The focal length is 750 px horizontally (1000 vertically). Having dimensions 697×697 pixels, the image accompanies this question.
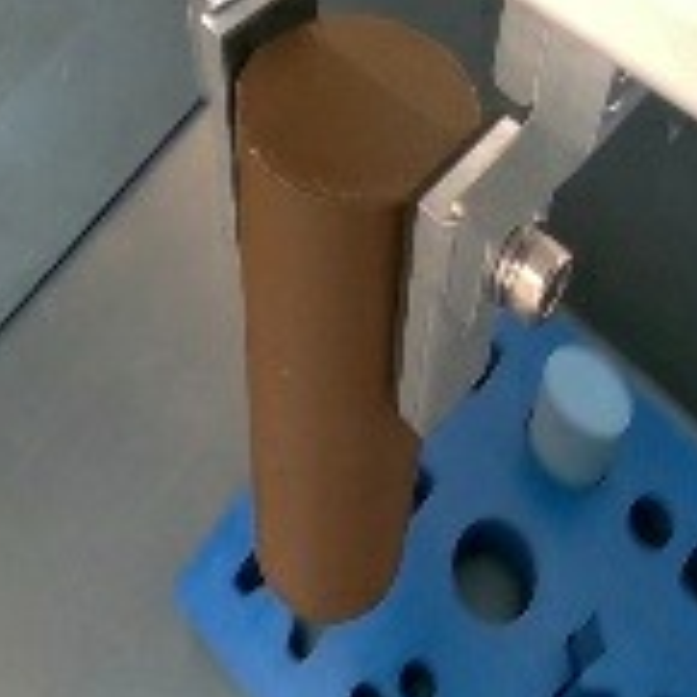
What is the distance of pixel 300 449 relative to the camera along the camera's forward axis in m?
0.15

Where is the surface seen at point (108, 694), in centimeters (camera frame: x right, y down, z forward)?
(-13.9, 15.0, 41.6)

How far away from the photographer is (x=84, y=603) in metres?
0.44

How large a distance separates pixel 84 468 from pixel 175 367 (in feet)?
0.25

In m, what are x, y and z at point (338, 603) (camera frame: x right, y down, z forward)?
(-0.002, 0.048, 0.186)

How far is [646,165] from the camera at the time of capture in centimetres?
41.6

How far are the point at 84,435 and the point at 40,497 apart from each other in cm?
4.0

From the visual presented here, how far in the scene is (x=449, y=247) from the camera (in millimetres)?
112

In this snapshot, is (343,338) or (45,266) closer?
(343,338)

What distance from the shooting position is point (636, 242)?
43.9cm

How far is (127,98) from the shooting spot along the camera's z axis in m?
0.54

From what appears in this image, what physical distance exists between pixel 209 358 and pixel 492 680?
0.24 meters

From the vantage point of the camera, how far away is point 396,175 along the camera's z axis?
11.7cm

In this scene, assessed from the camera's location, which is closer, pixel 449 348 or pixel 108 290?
pixel 449 348

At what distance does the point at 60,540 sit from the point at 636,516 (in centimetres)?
33.8

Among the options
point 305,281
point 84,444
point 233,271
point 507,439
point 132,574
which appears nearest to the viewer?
point 305,281

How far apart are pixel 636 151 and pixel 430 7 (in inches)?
5.51

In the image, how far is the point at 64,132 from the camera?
52.2 cm

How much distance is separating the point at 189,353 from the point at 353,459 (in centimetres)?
35.8

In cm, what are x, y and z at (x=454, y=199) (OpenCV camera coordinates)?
(1.5, -1.6, 11.1)

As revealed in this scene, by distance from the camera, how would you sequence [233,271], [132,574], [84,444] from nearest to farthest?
[132,574]
[84,444]
[233,271]

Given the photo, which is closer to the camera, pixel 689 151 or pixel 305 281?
pixel 305 281

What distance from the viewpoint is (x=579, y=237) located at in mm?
464
